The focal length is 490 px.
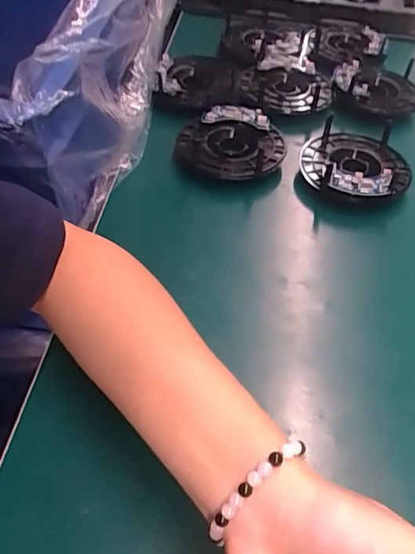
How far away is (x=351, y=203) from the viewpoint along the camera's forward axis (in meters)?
0.424

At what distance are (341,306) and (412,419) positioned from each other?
3.70 inches

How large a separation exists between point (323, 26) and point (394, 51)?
0.320 feet

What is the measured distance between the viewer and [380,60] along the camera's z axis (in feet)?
1.948

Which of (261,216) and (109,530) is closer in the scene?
(109,530)

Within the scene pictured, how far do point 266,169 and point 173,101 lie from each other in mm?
150

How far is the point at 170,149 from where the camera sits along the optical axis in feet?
1.576

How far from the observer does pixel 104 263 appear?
0.288 metres

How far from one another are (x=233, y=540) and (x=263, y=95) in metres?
0.445

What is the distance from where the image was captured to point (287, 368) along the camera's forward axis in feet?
1.080

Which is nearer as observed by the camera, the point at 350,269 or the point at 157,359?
the point at 157,359

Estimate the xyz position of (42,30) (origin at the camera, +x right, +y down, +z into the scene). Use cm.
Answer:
(-22.5, -33.9, 69.9)

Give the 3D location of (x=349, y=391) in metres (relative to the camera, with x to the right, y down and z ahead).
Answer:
(0.094, 0.075, 0.317)

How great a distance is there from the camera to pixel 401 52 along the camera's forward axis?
0.604 metres

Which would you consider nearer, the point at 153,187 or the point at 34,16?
the point at 153,187

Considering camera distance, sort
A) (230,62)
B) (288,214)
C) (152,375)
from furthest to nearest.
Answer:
(230,62) > (288,214) > (152,375)

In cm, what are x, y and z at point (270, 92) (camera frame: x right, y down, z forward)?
(6.9, -19.7, 52.8)

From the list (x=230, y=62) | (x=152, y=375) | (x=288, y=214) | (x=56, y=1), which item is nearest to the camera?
(x=152, y=375)

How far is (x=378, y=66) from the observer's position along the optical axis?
0.583 meters

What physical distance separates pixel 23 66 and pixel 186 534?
0.311 meters

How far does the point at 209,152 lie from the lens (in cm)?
45.8

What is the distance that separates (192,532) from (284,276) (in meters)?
0.194

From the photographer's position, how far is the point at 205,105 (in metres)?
0.498
